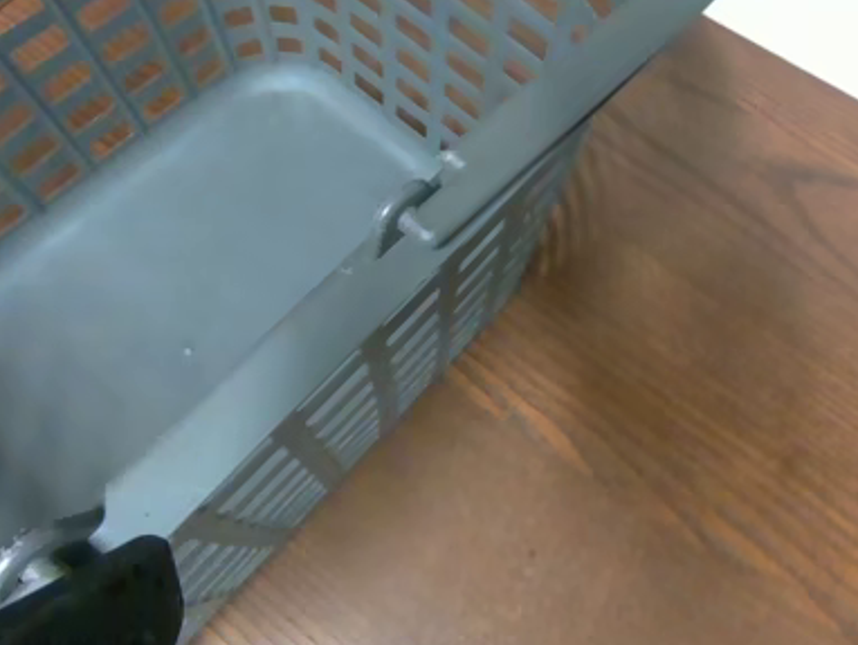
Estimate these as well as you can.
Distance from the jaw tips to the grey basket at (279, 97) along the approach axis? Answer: Approx. 414 millimeters
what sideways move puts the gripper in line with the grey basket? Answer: Left 160 millimeters
